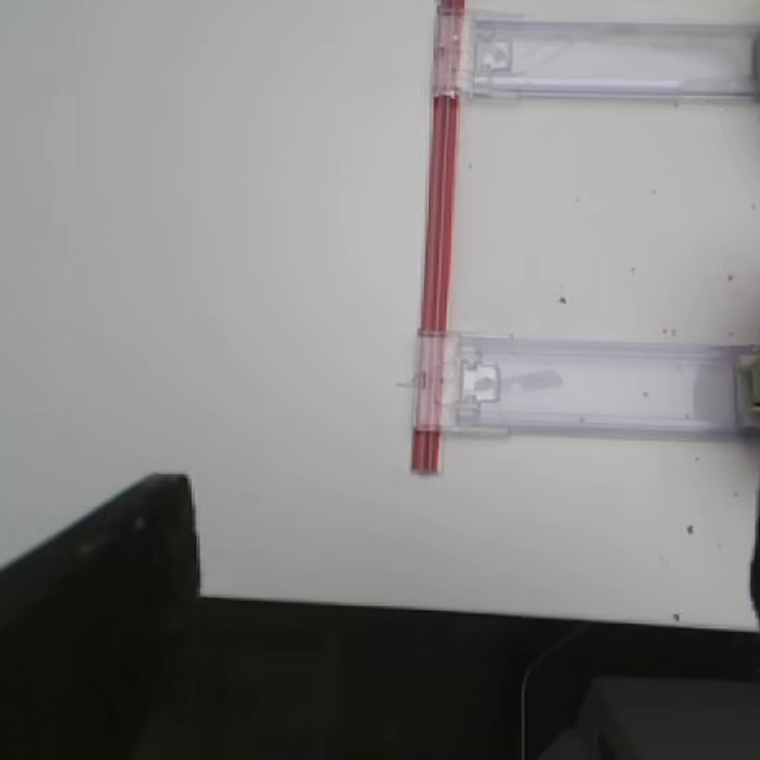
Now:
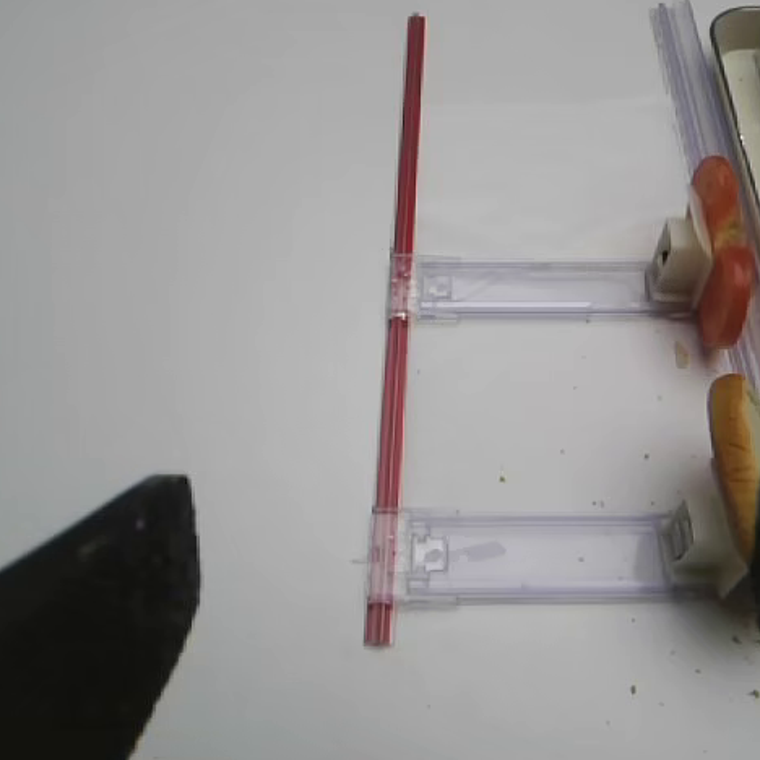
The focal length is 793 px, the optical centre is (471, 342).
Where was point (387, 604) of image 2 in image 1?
[434, 432]
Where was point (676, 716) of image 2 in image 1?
[733, 559]
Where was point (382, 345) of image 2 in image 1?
[426, 130]
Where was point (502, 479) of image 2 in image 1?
[563, 301]
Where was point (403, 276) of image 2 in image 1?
[452, 40]
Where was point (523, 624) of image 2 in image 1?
[578, 459]
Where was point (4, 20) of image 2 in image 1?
out of view
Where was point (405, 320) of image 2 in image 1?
[454, 100]
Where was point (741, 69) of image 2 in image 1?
out of view
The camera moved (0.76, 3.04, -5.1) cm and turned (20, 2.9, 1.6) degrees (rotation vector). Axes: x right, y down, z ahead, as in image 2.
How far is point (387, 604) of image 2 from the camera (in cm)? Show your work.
Match in image 1: (434, 432)
Lens distortion: small
Without the rotation = (434, 432) rotated by (-20, -2.9, -1.6) degrees = (394, 740)
Disparity in y = 740 − 604 = 136 px
Pixels from centre = 740 − 342 = 398 px
Depth = (focal length × move down − pixels from centre × move ahead) ÷ disparity = (793 × 3.04 − 398 × (-5.1)) ÷ 136 = (2410.72 − (-2029.8)) ÷ 136 = 4440.52 ÷ 136 = 32.7 cm
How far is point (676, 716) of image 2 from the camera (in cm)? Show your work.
Match in image 1: (733, 559)
Lens distortion: small
Without the rotation = (733, 559) rotated by (-20, -2.9, -1.6) degrees = (742, 887)
Disparity in y = 887 − 716 = 171 px
Pixels from centre = 887 − 342 = 545 px
Depth = (focal length × move down − pixels from centre × move ahead) ÷ disparity = (793 × 3.04 − 545 × (-5.1)) ÷ 171 = (2410.72 − (-2779.5)) ÷ 171 = 5190.22 ÷ 171 = 30.4 cm
